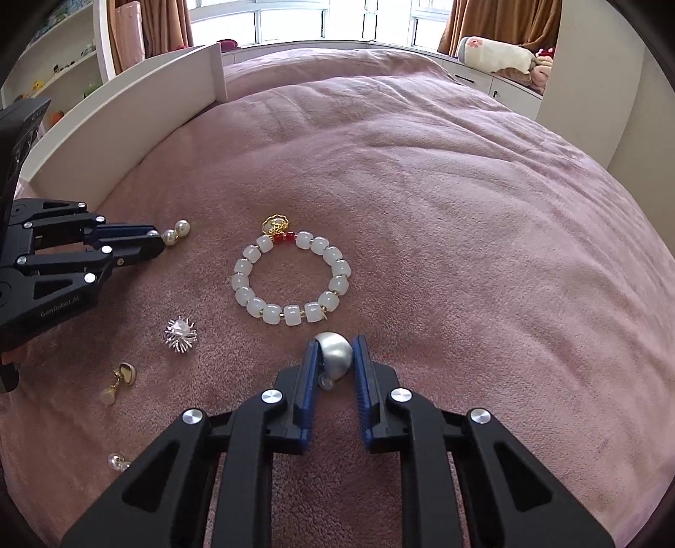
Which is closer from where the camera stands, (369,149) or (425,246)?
(425,246)

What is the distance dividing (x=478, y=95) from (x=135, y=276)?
0.724 m

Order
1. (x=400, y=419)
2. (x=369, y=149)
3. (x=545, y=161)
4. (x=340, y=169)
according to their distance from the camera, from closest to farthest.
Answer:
(x=400, y=419) < (x=340, y=169) < (x=369, y=149) < (x=545, y=161)

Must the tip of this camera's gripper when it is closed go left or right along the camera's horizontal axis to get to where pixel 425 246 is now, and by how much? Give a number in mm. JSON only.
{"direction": "right", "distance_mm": 52}

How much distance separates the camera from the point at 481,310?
126mm

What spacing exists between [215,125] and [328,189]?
0.587ft

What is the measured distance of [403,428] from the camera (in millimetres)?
64

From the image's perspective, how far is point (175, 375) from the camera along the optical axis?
0.111 m

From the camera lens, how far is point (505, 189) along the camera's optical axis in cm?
19.7

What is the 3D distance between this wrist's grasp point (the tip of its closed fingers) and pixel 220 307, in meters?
0.069

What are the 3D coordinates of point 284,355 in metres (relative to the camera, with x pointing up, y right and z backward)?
(-0.036, -0.025, -0.119)

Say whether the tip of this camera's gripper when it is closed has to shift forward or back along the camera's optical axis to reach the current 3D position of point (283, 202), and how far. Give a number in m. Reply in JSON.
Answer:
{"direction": "forward", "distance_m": 0.040}

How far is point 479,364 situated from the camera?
10.9 cm

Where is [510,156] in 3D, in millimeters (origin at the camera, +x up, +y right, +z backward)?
(156, 218, -246)

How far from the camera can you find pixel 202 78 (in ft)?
0.765

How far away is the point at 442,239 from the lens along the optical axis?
0.156 meters

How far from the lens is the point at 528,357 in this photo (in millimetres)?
107

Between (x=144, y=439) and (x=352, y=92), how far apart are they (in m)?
0.420

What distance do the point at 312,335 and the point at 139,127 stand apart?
0.965 feet

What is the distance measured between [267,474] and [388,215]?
0.156 meters

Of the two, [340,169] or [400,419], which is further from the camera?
[340,169]

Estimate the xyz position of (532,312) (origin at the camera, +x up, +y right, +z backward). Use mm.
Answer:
(-19, 117, -123)

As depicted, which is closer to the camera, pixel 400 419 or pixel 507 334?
pixel 400 419

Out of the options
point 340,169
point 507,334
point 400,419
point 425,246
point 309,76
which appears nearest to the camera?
point 400,419

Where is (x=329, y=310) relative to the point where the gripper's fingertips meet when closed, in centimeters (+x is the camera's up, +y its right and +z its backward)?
(2.1, -0.5, -0.1)

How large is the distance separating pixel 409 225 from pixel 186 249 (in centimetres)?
14.7

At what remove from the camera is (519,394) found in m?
0.096
